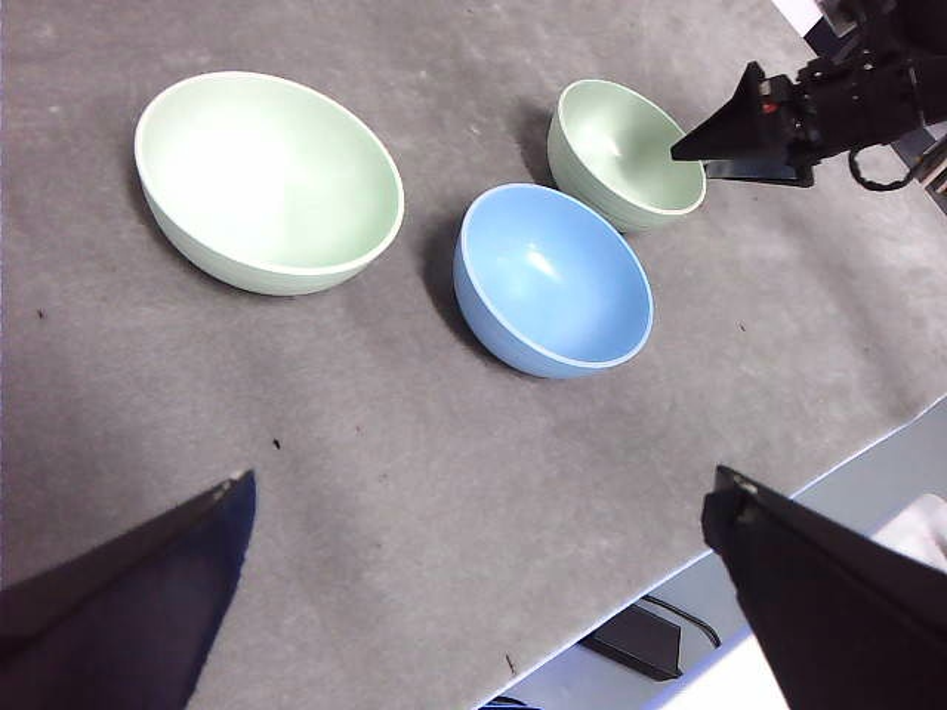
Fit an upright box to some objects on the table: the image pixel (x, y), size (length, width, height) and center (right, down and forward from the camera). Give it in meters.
- light green bowl: [265, 184]; [0.133, 0.132, 0.057]; [-0.113, -0.085, 0.380] m
- blue bowl: [545, 283]; [0.141, 0.133, 0.055]; [0.045, -0.043, 0.440] m

